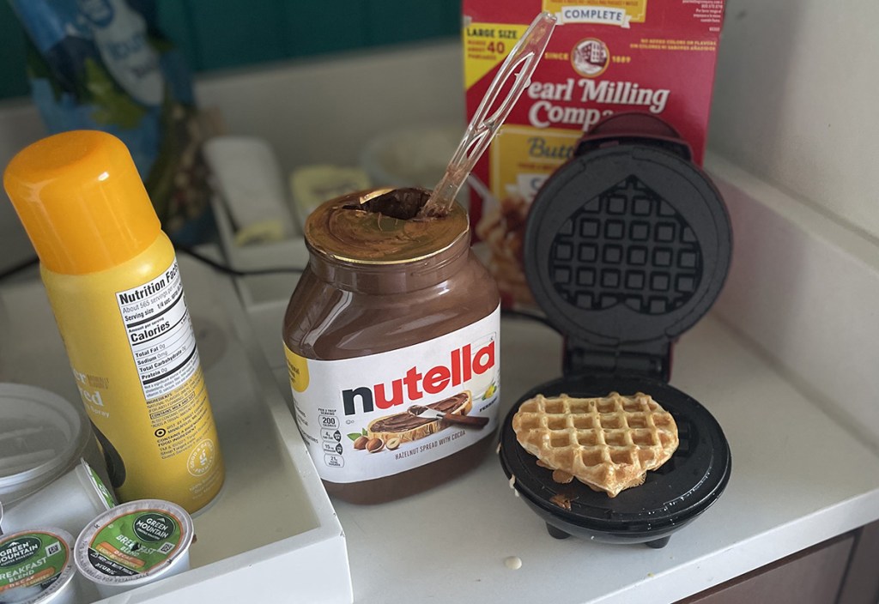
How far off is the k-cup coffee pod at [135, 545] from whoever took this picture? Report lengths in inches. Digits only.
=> 23.1
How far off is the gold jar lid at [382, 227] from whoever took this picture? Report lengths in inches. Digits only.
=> 23.8
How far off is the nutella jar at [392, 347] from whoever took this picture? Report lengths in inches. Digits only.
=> 23.8
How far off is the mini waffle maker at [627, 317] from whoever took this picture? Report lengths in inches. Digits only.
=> 27.5
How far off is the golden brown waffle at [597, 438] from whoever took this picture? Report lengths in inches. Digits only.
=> 24.7
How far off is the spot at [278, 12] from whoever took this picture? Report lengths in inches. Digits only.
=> 36.7
